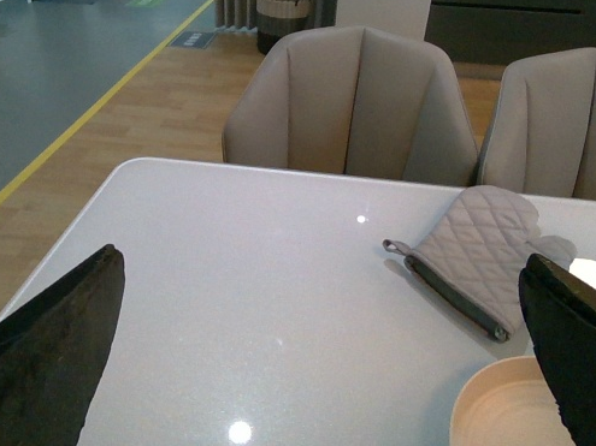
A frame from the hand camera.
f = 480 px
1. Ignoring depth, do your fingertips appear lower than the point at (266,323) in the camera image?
No
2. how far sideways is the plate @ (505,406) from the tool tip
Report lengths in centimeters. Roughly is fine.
Right: 20 cm
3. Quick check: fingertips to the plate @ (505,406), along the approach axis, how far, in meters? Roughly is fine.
0.18 m
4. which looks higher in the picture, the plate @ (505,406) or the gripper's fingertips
The gripper's fingertips
